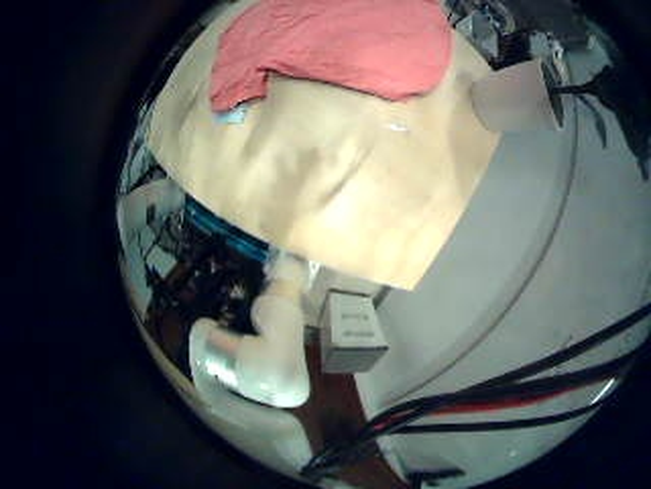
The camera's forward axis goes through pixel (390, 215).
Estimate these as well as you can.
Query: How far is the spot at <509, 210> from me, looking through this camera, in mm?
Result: 675
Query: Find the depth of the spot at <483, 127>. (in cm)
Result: 36.1
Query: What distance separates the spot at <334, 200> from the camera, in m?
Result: 0.299
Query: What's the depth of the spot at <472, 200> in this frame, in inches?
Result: 35.2
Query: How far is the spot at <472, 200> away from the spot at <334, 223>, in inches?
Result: 34.3
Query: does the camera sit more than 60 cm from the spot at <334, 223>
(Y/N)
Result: N
